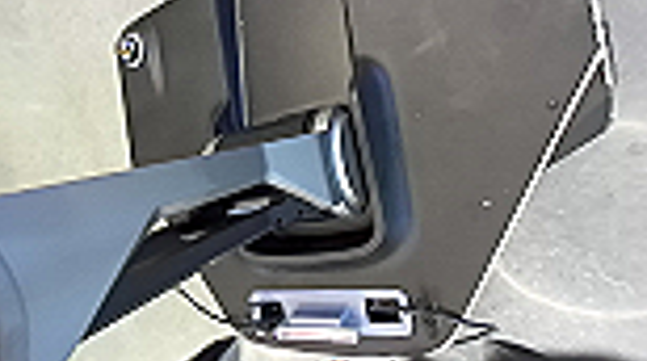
> The point at 81,316 vs the point at 224,304, which is nearer the lens?
The point at 81,316.
> The point at 254,107 vs the point at 468,325, which is nearer the lens?
The point at 468,325.
> The point at 371,207 vs the point at 287,27, which is nearer the lens?
The point at 371,207.
> Please give distance of the point at 81,316 from the point at 254,107.
42.6 cm.
> How far is the point at 632,266 from where the picture was taken?
60.9 cm.
